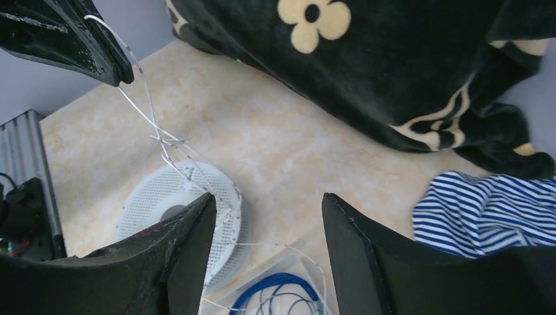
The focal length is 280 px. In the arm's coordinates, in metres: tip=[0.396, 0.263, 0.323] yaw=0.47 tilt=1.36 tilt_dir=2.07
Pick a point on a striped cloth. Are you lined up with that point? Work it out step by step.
Striped cloth: pixel (479, 216)
Where the gripper would land if lowered straight down: (306, 270)
Offset right in the image ≈ 0.229 m
Offset up in the image ≈ 0.053 m
Image right, in the arm's axes = (cos(yaw), sin(yaw)) = (cos(0.47), sin(0.47)) = (0.892, 0.453)
Image up, in the arm's axes = (-sin(yaw), cos(yaw)) = (-0.453, 0.892)
Move = offset right × image right + offset up × image up = 0.229 × (0.892, 0.453) + 0.053 × (-0.453, 0.892) = (0.180, 0.151) m
New position = tip + move = (0.396, 0.263) + (0.180, 0.151) = (0.576, 0.414) m
Distance to move = √(0.180² + 0.151²) = 0.235 m
Lined up (within 0.02 m)? 0.235 ≥ 0.02, so no
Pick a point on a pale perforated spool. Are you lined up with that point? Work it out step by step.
Pale perforated spool: pixel (164, 190)
Where the gripper would land if lowered straight down: (306, 270)
Offset right in the image ≈ -0.210 m
Offset up in the image ≈ 0.114 m
Image right, in the arm's axes = (cos(yaw), sin(yaw)) = (cos(0.47), sin(0.47)) = (0.892, 0.453)
Image up, in the arm's axes = (-sin(yaw), cos(yaw)) = (-0.453, 0.892)
Move = offset right × image right + offset up × image up = -0.210 × (0.892, 0.453) + 0.114 × (-0.453, 0.892) = (-0.239, 0.007) m
New position = tip + move = (0.396, 0.263) + (-0.239, 0.007) = (0.157, 0.270) m
Distance to move = √((-0.239)² + 0.007²) = 0.239 m
Lined up (within 0.02 m)? 0.239 ≥ 0.02, so no
